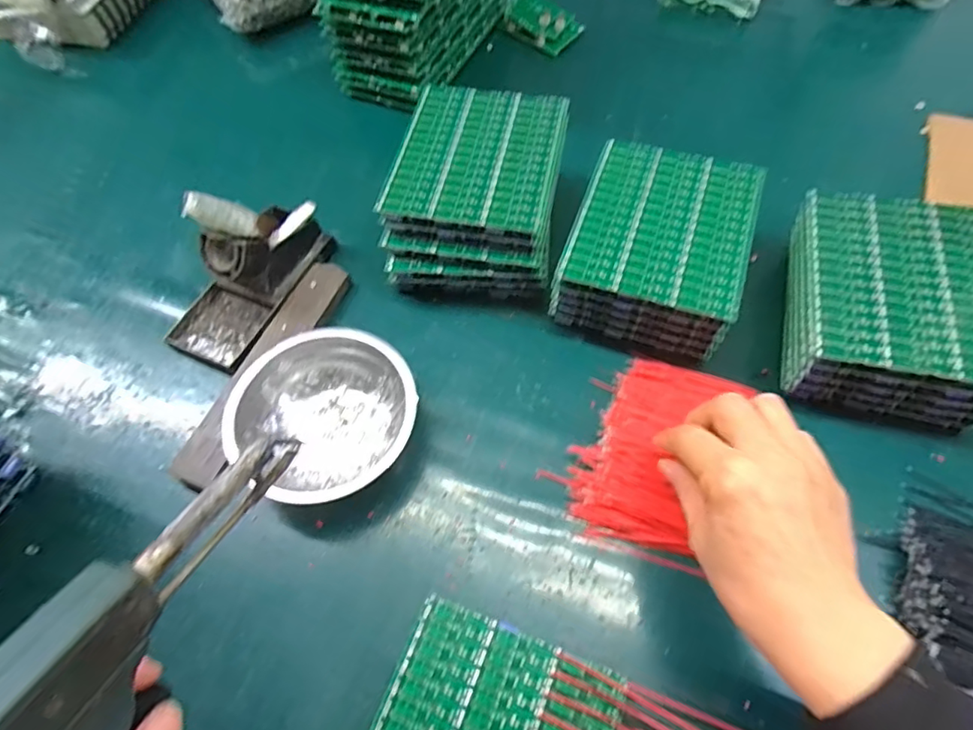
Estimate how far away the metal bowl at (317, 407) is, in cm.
40.2
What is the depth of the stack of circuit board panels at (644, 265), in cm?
45.2
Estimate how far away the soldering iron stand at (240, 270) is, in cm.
45.4
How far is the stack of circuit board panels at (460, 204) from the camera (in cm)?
47.5
